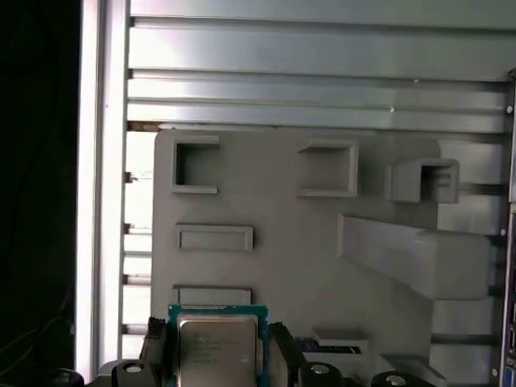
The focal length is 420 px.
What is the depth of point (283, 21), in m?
0.318
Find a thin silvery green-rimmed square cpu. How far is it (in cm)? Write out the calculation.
Position in the image: (221, 339)
Edge pixels: (175, 352), (265, 352)
Apparent span = 265 - 175 = 90 px
True span ≈ 3.2 cm
Distance from the camera = focal length · true span / apparent span = 420 · 3.2 / 90 = 14.9 cm
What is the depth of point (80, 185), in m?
0.325
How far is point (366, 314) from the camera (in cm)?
32.0
